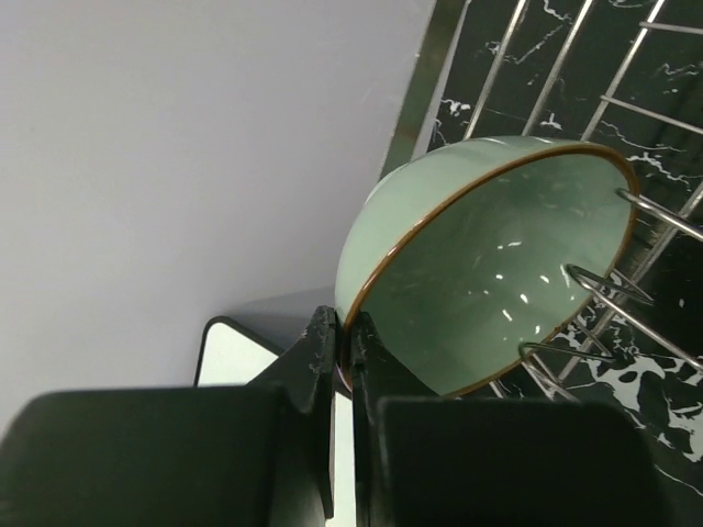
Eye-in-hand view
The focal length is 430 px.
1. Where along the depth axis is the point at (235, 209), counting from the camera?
About 34.6 cm from the camera.
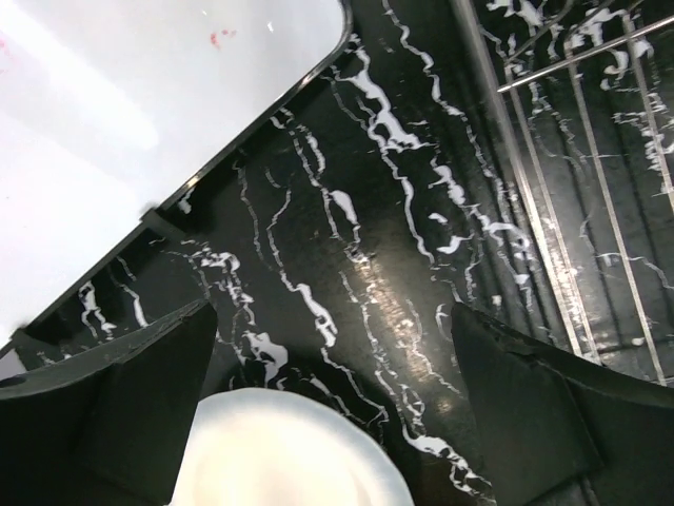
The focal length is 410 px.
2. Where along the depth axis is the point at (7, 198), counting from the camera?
About 26.1 cm from the camera.
